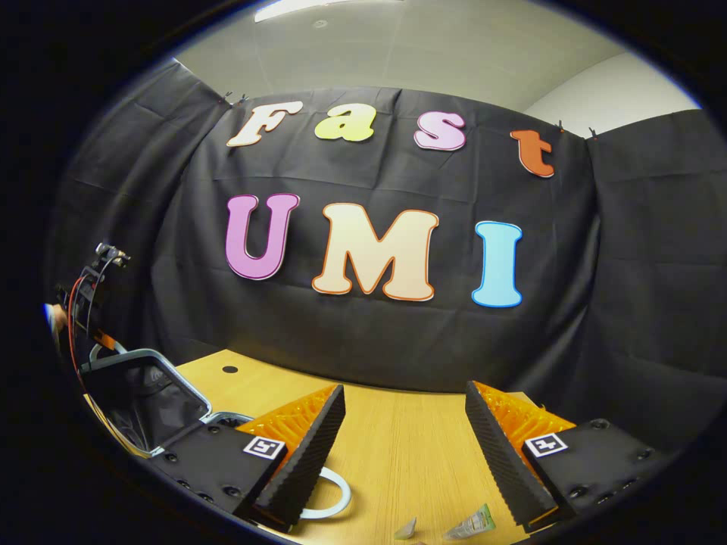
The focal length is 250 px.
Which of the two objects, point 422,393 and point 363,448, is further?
point 422,393

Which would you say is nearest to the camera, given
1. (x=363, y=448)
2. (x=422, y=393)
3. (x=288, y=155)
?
(x=363, y=448)

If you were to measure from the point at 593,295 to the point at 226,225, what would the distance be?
54.31 inches

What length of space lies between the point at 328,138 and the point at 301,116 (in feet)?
0.707

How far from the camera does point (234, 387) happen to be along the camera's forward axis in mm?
579

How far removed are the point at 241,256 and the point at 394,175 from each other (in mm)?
572

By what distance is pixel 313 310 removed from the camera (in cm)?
70.1

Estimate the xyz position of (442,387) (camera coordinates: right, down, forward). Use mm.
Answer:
(238, 417, 662)

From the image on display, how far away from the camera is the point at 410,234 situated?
2.269 ft

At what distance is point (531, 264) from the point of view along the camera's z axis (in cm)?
64.9

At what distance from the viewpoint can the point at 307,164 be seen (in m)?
0.737

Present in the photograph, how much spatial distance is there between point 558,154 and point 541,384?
1.093 metres

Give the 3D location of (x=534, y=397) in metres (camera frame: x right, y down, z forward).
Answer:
(0.632, 0.554, 0.643)

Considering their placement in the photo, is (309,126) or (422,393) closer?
(422,393)

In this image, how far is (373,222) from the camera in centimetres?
70.5

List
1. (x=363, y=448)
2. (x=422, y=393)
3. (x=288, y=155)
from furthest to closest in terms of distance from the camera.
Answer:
1. (x=288, y=155)
2. (x=422, y=393)
3. (x=363, y=448)

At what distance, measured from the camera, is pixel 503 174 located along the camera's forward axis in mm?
682

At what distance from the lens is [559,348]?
637mm

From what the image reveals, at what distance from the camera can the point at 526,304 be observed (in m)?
0.640

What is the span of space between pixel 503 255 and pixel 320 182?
637 millimetres

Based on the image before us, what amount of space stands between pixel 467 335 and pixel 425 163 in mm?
648

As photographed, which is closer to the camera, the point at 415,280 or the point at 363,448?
the point at 363,448

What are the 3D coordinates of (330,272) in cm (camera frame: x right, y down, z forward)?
(-9.6, -0.1, 69.7)
